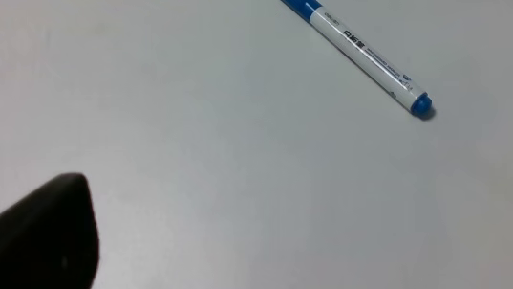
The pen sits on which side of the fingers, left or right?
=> Right
